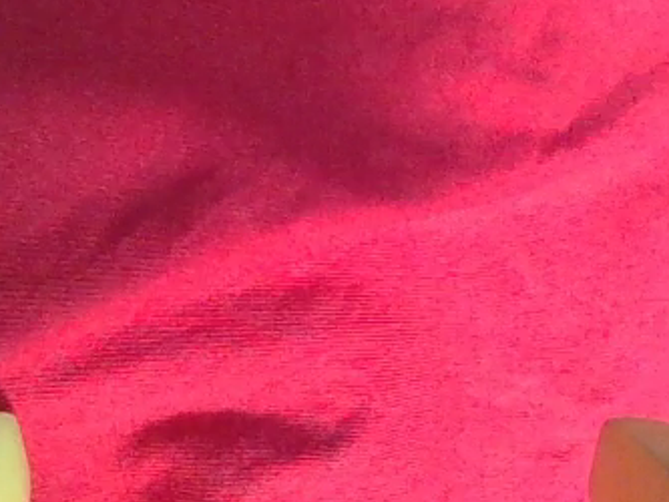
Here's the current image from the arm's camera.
What forward distance along the gripper's pointing direction separates the fingertips from the bright red soft cloth t-shirt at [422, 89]? No need to be exact. Write numbers in words.
five centimetres
lateral/vertical alignment correction for the bright red soft cloth t-shirt
No need to be exact. Write numbers in words.
right by two centimetres / up by three centimetres
